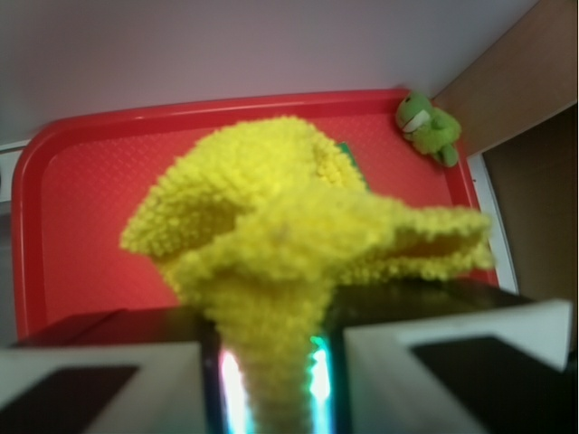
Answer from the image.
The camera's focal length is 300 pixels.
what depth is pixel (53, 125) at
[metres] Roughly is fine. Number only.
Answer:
0.25
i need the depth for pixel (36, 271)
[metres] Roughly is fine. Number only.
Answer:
0.24
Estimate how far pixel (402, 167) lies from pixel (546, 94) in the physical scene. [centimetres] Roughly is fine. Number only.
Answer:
14
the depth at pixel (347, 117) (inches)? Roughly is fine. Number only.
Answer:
12
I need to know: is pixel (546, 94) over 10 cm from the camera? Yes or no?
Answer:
yes
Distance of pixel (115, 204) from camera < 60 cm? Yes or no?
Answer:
yes
